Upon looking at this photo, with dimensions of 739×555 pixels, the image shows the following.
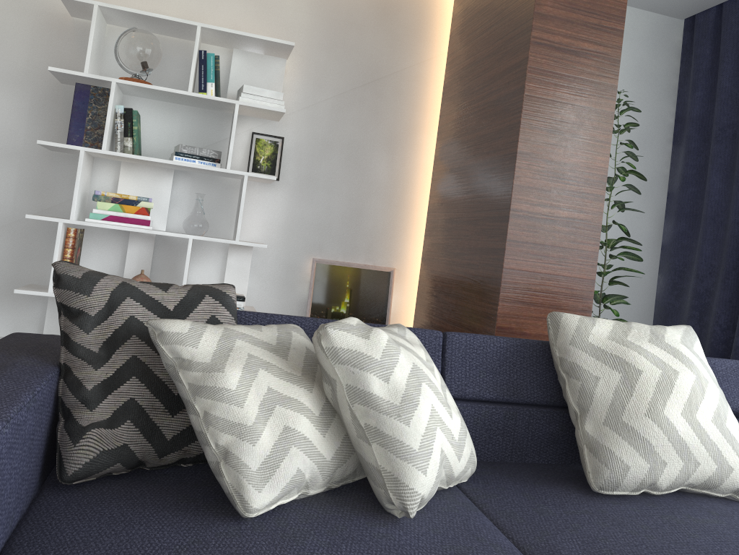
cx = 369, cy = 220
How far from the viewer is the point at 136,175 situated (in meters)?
3.42

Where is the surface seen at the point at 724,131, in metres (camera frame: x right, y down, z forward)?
(2.09, -0.52, 3.75)

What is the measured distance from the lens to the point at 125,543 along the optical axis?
3.07 feet

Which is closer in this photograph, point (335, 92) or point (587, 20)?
point (587, 20)

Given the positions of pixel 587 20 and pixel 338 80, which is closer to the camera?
pixel 587 20

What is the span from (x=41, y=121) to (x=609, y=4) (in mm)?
2870

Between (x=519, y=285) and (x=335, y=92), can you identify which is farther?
(x=335, y=92)

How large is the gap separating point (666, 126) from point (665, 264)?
0.91 meters

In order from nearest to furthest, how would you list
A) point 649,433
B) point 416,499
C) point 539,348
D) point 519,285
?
point 416,499
point 649,433
point 539,348
point 519,285

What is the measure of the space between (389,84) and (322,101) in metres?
0.43

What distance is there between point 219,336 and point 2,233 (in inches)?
102

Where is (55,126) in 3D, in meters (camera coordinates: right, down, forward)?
(-1.65, -0.50, 3.35)

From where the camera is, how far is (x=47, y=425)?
3.72 ft

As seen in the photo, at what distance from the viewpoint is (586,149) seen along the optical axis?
283 cm

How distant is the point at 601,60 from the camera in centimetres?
285

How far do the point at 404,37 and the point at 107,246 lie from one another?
2081 mm

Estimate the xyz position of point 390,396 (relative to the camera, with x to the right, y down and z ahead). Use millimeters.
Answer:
(41, 341, 1236)

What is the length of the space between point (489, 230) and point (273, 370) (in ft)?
6.00

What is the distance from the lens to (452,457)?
4.29ft

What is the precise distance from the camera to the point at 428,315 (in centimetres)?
350

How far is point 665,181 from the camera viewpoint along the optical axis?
4.16m

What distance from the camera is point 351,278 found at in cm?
373

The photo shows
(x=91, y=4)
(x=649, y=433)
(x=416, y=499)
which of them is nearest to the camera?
(x=416, y=499)
